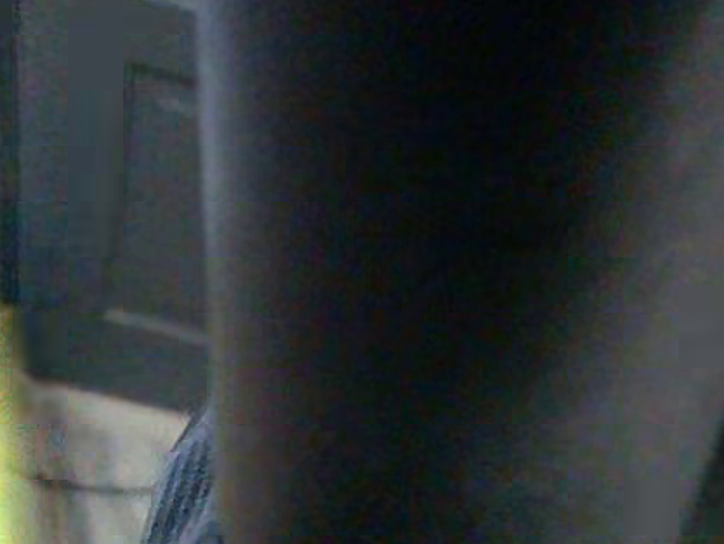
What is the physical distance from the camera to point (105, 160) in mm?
743

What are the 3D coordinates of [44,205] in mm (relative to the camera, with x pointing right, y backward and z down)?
(-364, -778, -76)

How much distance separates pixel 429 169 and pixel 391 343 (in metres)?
0.014

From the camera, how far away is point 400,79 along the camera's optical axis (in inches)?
1.72

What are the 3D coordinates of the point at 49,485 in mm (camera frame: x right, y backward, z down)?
(-390, -844, 267)

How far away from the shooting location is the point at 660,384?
0.174 ft

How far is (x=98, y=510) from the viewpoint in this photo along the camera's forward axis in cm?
83.8

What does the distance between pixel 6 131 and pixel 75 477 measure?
17.13 inches

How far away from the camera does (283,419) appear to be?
0.060 meters

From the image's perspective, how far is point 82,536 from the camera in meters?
0.810

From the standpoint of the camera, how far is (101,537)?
814mm

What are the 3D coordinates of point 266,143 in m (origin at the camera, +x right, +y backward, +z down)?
(-0.006, -0.047, -0.009)

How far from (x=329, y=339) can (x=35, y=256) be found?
858mm

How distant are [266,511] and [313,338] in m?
0.018

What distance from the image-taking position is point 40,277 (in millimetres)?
834

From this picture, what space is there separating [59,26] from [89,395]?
50.5 cm

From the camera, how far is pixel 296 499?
6.0 centimetres
